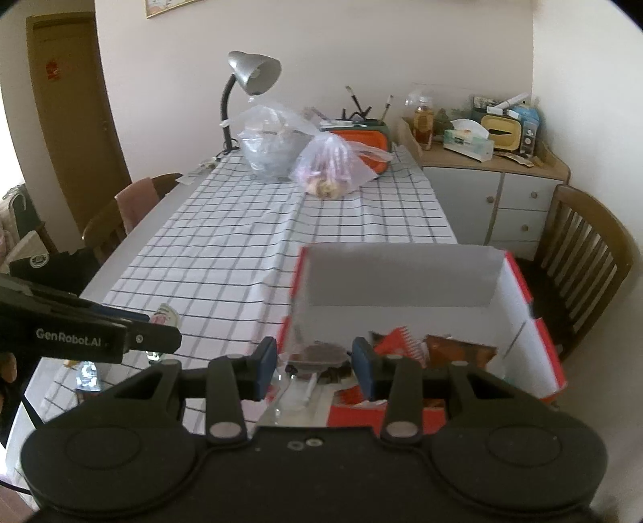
[request] What's the depth to the spot at (384, 330)?
[1] 40.1 centimeters
[2] 21.3 centimeters
[reply] 1
[request] Tell me the distance from the viewpoint to the spot at (201, 132).
[1] 52.5 centimeters
[2] 479.8 centimeters
[3] 229.4 centimeters
[4] 109.7 centimeters
[reply] 4
[request] distance camera the spot at (120, 227)
[1] 149.4 centimeters
[2] 89.3 centimeters
[reply] 2
[request] The spot at (216, 193) closer than 180 centimeters to the lens?
[1] No
[2] Yes
[reply] 2
